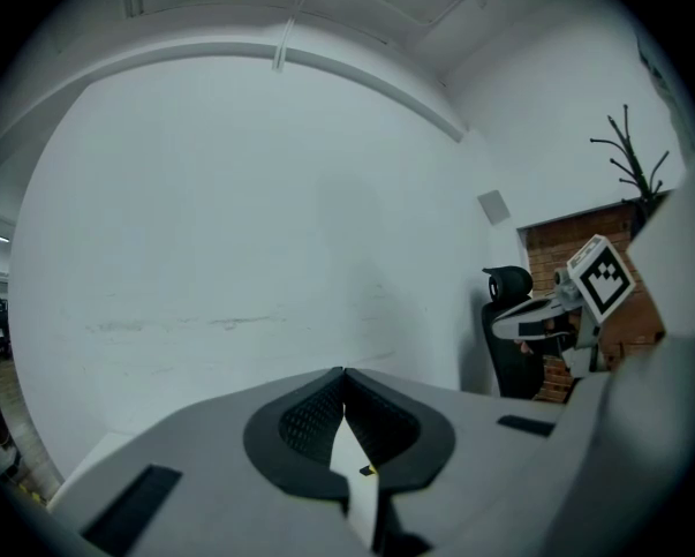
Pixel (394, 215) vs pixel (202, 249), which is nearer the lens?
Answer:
Pixel (202, 249).
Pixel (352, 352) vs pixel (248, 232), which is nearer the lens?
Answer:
Pixel (248, 232).
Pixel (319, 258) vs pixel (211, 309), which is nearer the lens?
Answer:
Pixel (211, 309).
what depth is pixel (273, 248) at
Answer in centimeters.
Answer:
39.1 cm.
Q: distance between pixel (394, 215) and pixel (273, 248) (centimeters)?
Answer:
41.0 cm.
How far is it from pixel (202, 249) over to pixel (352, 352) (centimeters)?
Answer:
44.8 cm.
